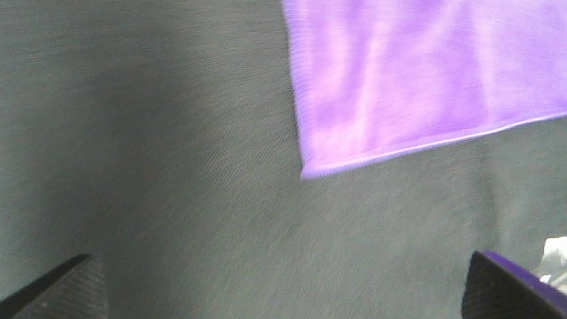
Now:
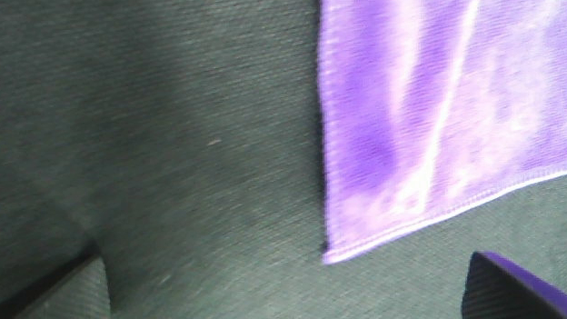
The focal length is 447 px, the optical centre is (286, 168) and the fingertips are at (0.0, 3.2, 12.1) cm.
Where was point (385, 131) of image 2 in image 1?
[332, 100]
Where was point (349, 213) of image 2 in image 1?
[314, 144]
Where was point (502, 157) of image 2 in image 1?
[413, 125]
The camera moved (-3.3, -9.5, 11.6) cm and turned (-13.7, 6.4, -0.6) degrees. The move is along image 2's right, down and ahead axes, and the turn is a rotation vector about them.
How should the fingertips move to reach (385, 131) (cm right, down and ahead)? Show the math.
Same point in image 1: (332, 100)
Lens distortion: small
With the camera's turn undone = (332, 100) rotated by (13.7, -6.4, 0.6) degrees = (284, -15)
Disparity in y = -15 − 131 = -146 px
Pixels from centre = -15 − 168 = -183 px
Depth = (focal length × move down − pixels from centre × move ahead) / disparity = (447 × (-9.5) − (-183) × 11.6) / (-146) = (-4246.5 − (-2122.8)) / (-146) = -2123.7 / (-146) = 14.5 cm
Right of the camera = (x − centre x) × depth / focal length = (385 − 286) × 14.5 / 447 = 3.2 cm
Down from the camera = (y − centre y) × depth / focal length = (131 − 168) × 14.5 / 447 = -1.2 cm
Offset = (right, down, depth) − fingertips = (3.2, -1.2, 14.5) − (0.0, 3.2, 12.1) = (3.2, -4.4, 2.4) cm
Between the fingers? no
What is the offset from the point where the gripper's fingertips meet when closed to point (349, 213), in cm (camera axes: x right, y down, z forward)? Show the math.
Same point in image 1: (314, 144)
Lens distortion: small
With the camera's turn undone = (314, 144) rotated by (13.7, -6.4, 0.6) degrees = (265, 33)
Disparity in y = 33 − 213 = -180 px
Pixels from centre = 33 − 168 = -135 px
Depth = (focal length × move down − pixels from centre × move ahead) / disparity = (447 × (-9.5) − (-135) × 11.6) / (-180) = (-4246.5 − (-1566)) / (-180) = -2680.5 / (-180) = 14.9 cm
Right of the camera = (x − centre x) × depth / focal length = (349 − 286) × 14.9 / 447 = 2.1 cm
Down from the camera = (y − centre y) × depth / focal length = (213 − 168) × 14.9 / 447 = 1.5 cm
Offset = (right, down, depth) − fingertips = (2.1, 1.5, 14.9) − (0.0, 3.2, 12.1) = (2.1, -1.7, 2.8) cm
Between the fingers? no
